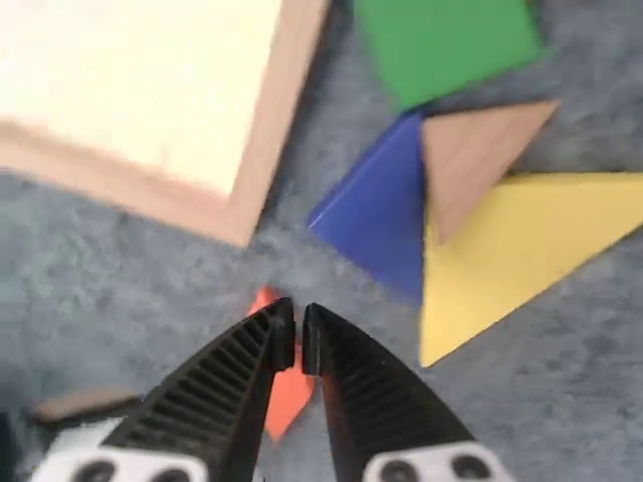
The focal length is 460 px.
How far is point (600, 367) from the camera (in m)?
0.17
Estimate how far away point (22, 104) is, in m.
0.12
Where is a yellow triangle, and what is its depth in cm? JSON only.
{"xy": [512, 251], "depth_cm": 13.8}
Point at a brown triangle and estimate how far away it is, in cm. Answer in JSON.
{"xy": [473, 151], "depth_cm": 12.1}
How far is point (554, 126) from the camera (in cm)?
12.3
